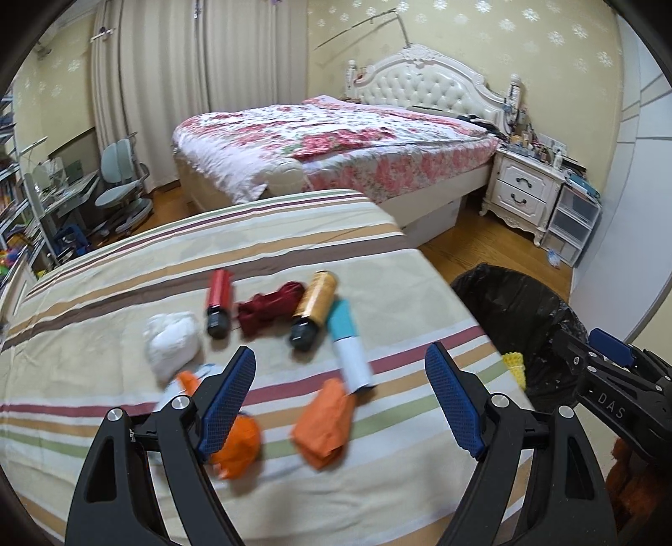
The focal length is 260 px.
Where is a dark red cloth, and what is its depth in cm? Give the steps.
Position in the image: (257, 313)
Edge pixels: (239, 322), (304, 291)
Apparent size = sqrt((304 - 239)^2 + (322 - 291)^2) = 72 px
True size ≈ 5.9 cm
Depth = focal length * true size / apparent size = 260 * 5.9 / 72 = 21.3 cm
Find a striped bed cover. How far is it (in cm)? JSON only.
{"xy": [120, 281], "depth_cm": 25.0}
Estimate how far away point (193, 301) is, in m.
0.227
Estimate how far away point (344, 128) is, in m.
0.835
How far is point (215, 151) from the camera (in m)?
0.778
